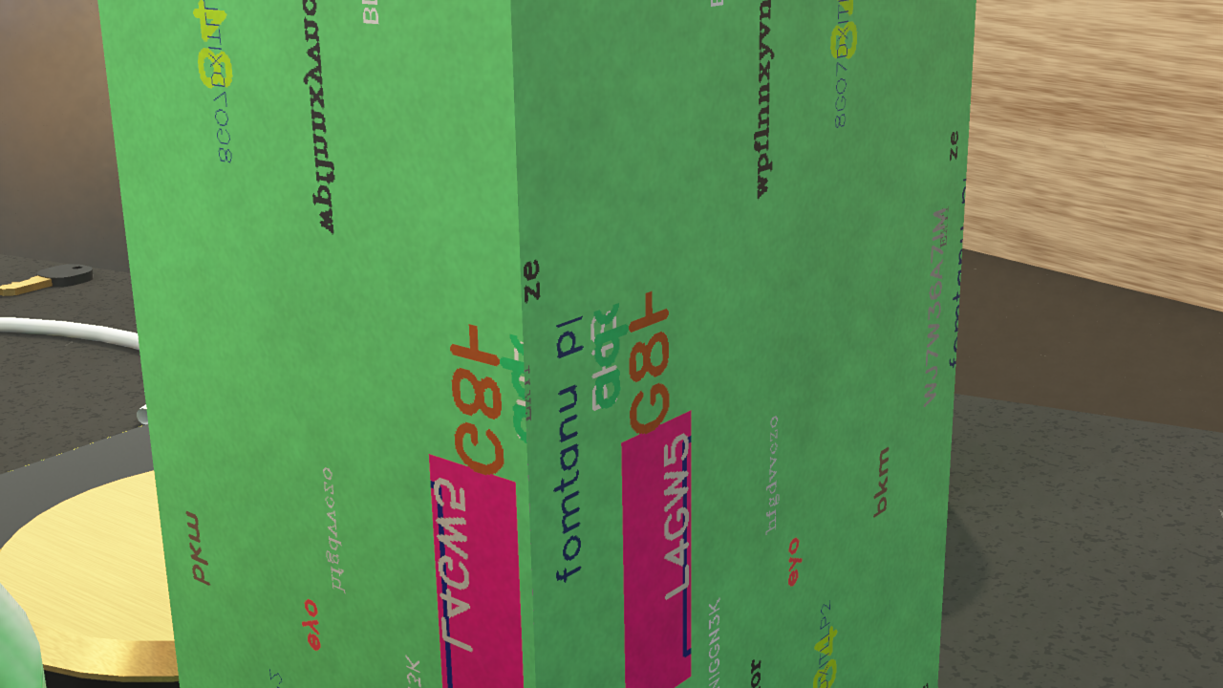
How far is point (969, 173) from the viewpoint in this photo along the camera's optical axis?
125.10 inches

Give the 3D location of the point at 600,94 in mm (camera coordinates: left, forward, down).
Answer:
(1, 145, -24)

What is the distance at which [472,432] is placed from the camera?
15.1 centimetres

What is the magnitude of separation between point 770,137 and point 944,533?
0.083 meters

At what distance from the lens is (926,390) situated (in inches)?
8.35

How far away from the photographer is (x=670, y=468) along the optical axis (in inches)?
6.53

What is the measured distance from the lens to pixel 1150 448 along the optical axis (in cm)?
39.8

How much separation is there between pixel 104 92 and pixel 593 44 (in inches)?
118.01

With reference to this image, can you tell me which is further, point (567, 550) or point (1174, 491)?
point (1174, 491)

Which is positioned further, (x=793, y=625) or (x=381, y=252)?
(x=793, y=625)

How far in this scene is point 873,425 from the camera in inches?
7.94

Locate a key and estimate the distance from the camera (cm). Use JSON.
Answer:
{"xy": [51, 279], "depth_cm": 57.1}

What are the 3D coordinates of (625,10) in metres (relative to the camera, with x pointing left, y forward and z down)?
(-0.001, 0.146, -0.032)

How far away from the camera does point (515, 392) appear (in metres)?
0.145

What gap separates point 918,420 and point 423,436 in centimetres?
8.4

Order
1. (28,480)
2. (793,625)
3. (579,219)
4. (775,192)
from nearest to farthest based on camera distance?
1. (579,219)
2. (775,192)
3. (793,625)
4. (28,480)

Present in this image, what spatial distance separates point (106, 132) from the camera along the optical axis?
9.690 feet

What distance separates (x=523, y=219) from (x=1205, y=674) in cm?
20.7
